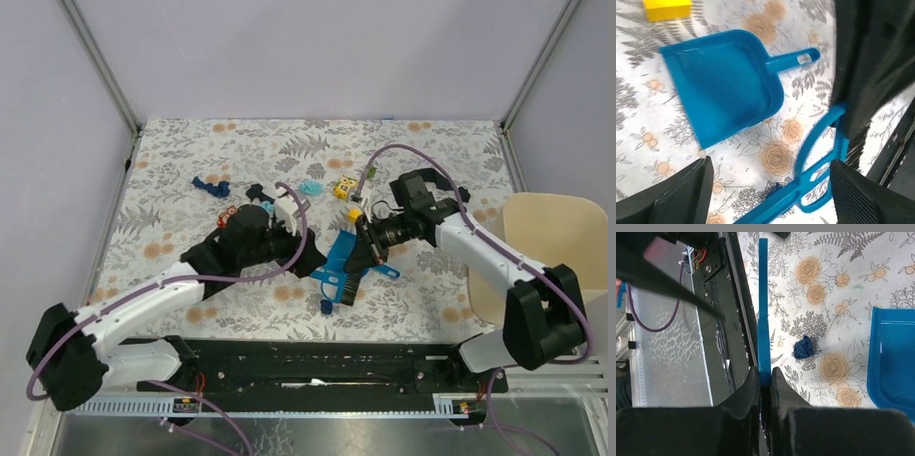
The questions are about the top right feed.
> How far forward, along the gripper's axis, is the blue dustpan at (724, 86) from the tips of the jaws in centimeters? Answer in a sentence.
The fingertips would draw even with the blue dustpan at (724, 86) after a forward move of 16.8 cm.
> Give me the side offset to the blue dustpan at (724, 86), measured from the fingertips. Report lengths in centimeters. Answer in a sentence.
The TCP must translate sideways to align with the blue dustpan at (724, 86), by 5.7 cm left.
